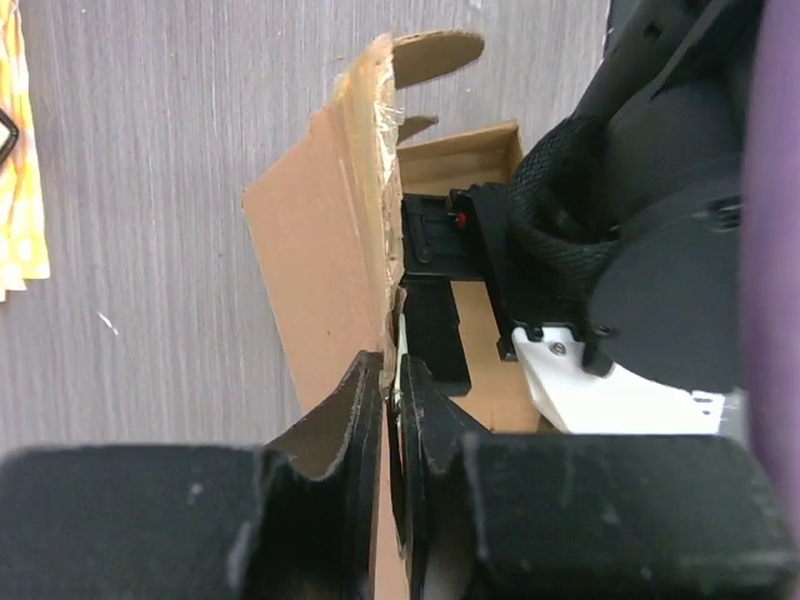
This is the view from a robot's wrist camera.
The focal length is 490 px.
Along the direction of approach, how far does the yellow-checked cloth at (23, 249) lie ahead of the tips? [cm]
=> Approximately 20.1cm.
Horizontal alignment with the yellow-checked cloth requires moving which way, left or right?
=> Left.
